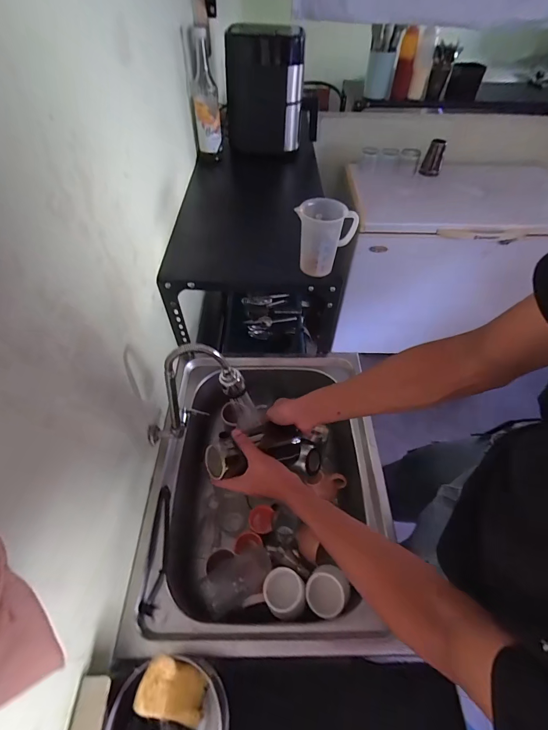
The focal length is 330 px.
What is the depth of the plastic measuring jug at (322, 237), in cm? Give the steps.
Edges: (322, 197), (322, 277)
Real span: about 16.7 cm
Apparent span = 277 - 197 = 80 px
Distance from the camera = focal length * real span / apparent span = 330 * 16.7 / 80 = 68.9 cm
